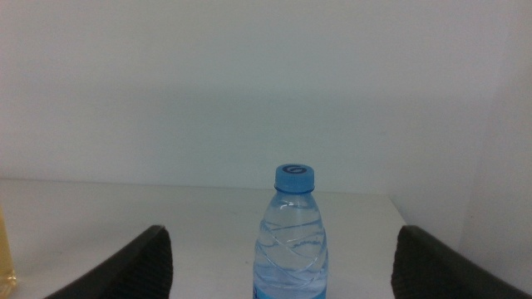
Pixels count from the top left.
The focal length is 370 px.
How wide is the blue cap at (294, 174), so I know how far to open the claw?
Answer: 3.1 cm
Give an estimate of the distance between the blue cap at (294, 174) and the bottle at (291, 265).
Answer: 7.2 cm
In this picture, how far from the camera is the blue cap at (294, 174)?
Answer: 29.8 cm
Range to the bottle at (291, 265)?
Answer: 29.8 cm
